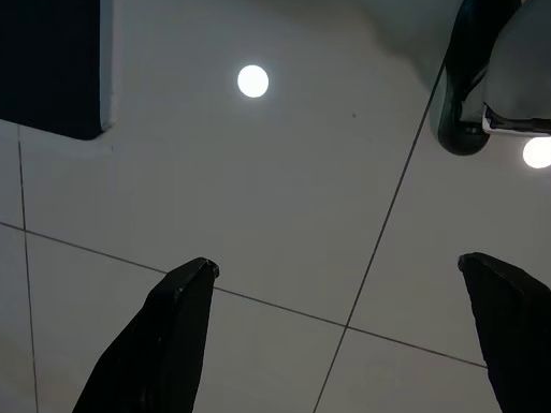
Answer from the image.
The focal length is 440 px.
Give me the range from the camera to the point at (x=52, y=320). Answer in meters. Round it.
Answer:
0.83 m, roughly.
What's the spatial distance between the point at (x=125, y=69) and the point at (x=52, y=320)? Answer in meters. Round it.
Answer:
Just about 0.51 m.
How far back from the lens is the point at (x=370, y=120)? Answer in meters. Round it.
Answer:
It's roughly 0.56 m from the lens.
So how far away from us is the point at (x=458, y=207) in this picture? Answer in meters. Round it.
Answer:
Estimated at 0.59 m.
